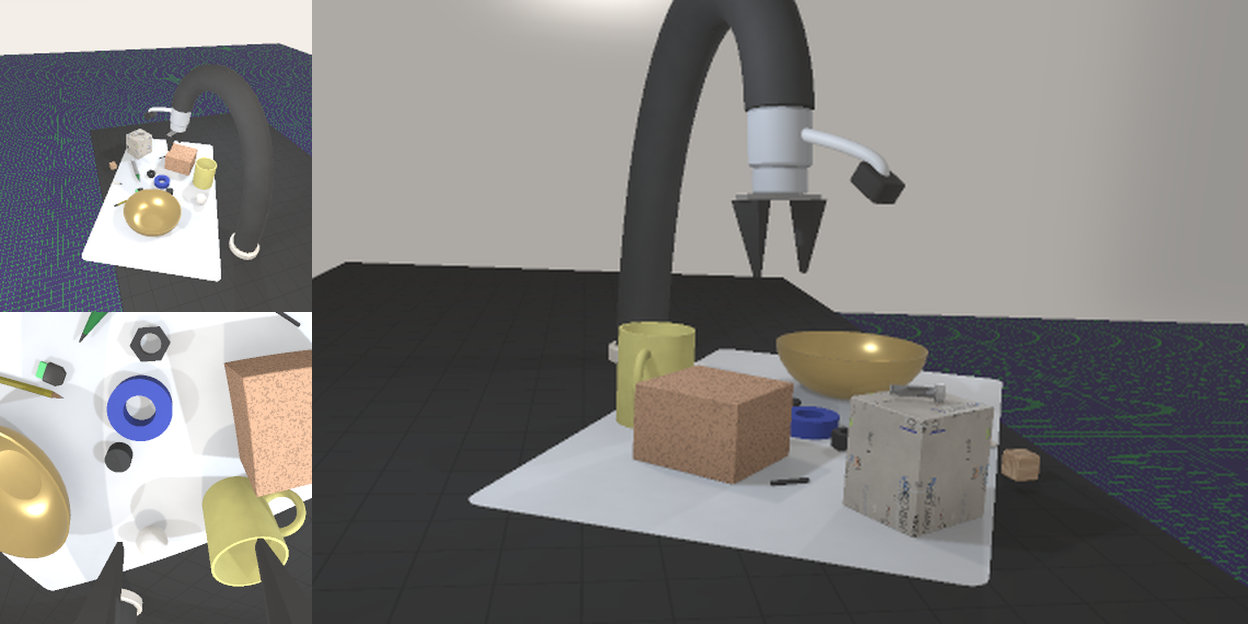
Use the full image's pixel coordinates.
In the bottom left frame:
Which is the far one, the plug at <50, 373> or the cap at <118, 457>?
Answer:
cap
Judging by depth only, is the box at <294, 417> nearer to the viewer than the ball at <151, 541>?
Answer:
yes
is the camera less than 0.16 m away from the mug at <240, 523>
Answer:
no
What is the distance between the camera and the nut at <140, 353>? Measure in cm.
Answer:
22.3
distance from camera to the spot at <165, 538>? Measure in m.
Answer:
0.331
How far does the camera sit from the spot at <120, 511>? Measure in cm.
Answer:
34.3
